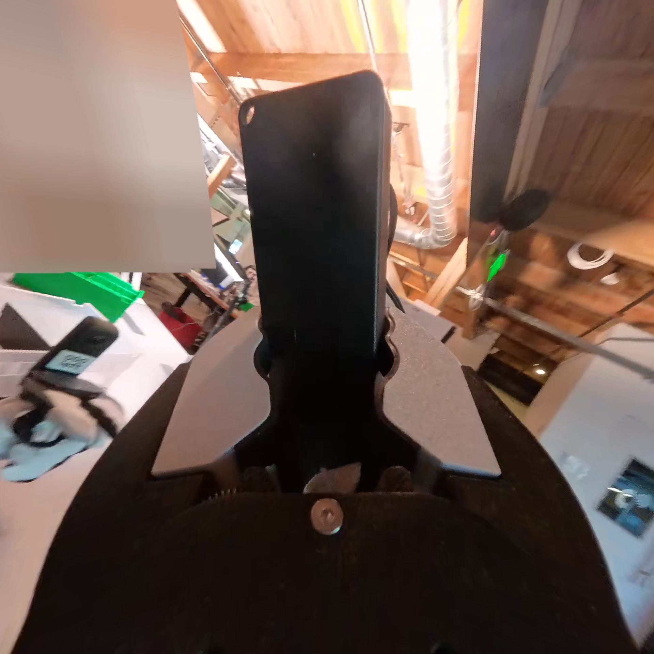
<question>Is it more than 20 ft from the camera to the point at (398,223)? Return a boolean.</question>
<answer>false</answer>
<question>Distance of the point at (333,186) relative to the point at (258,70)? In feet, please.</question>
<answer>about 14.9 ft</answer>
<question>How far are the point at (428,299) and the point at (398,223) from each other? In feet, please.</question>
<answer>about 4.3 ft</answer>
